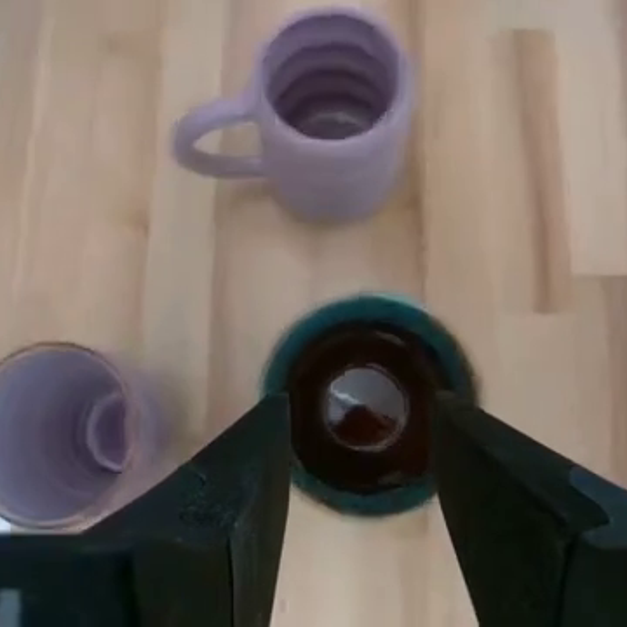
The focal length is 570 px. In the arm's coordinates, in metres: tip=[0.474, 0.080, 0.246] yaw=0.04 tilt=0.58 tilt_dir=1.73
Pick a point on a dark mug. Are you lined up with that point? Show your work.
Dark mug: at (363, 404)
Going straight down, the gripper lands at: (361, 432)
Offset right in the image: about 0.001 m
Offset up in the image: about 0.016 m
Image right, in the arm's axes = (cos(yaw), sin(yaw)) = (cos(0.04), sin(0.04)) = (0.999, 0.040)
Image up, in the arm's axes = (-sin(yaw), cos(yaw)) = (-0.040, 0.999)
Move = offset right * image right + offset up * image up = 0.001 * (0.999, 0.040) + 0.016 * (-0.040, 0.999) = (0.000, 0.016) m
Target = tip + move = (0.474, 0.080) + (0.000, 0.016) = (0.474, 0.096) m
Distance to move = sqrt(0.000^2 + 0.016^2) = 0.016 m
Lined up (within 0.02 m)? 0.016 < 0.02, so yes
